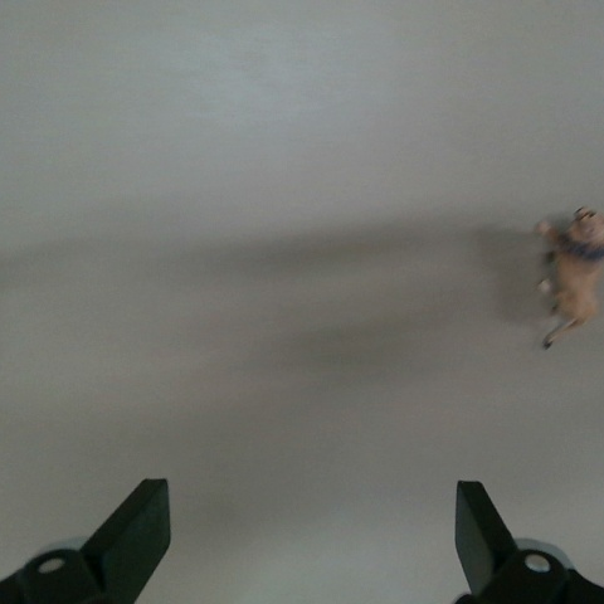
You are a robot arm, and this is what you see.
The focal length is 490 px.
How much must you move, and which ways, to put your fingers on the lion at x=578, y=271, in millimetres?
188 millimeters to the right, 71 millimeters up, 213 millimeters forward

